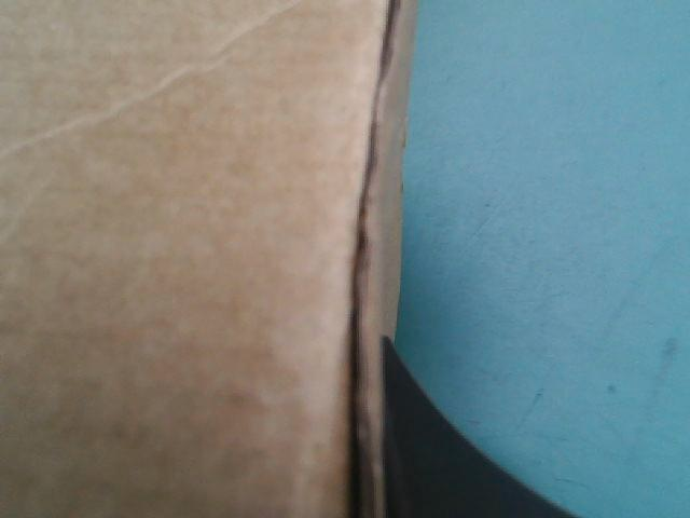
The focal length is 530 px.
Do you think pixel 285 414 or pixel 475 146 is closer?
pixel 285 414

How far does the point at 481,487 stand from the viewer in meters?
0.066

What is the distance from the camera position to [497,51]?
0.310 meters

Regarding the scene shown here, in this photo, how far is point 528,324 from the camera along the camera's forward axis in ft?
0.963

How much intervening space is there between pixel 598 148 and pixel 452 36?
0.105 m

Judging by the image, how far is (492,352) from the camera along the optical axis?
11.60 inches

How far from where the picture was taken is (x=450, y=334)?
0.979ft

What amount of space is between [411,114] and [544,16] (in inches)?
3.68

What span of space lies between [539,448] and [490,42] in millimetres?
228

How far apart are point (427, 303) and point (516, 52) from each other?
15.3 centimetres

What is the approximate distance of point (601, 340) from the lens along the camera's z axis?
0.288 meters

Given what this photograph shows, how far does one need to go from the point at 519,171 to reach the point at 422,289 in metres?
0.086

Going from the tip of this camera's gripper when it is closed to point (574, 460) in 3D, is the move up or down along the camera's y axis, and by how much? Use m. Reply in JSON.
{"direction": "down", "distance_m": 0.088}

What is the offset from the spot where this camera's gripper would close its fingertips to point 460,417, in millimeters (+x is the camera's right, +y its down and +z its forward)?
(63, 68, 172)

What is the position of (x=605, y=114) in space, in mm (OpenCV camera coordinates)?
(145, -66, 299)

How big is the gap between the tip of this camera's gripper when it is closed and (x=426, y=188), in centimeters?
19.9

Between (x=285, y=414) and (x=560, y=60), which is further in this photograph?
(x=560, y=60)

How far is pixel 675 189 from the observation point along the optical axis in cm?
29.0

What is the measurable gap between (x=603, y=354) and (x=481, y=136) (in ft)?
0.445

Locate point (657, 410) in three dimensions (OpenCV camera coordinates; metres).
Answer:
(0.164, 0.092, 0.281)

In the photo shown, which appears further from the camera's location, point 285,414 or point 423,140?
point 423,140

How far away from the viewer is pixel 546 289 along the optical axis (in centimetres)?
29.4

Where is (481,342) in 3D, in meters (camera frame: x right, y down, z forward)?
(0.076, 0.060, 0.296)

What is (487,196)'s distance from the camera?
302mm

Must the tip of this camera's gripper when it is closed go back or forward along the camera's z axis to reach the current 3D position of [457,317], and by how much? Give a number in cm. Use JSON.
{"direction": "forward", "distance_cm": 17.6}
